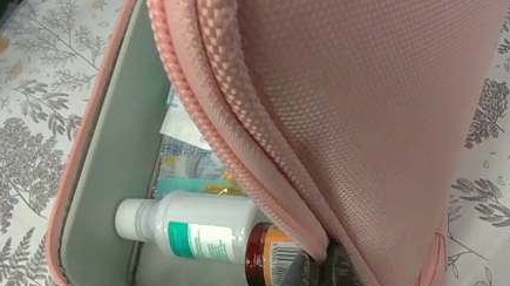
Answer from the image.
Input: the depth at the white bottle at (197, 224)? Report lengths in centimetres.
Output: 31.9 cm
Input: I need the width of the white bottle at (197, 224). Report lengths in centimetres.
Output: 4.2 cm
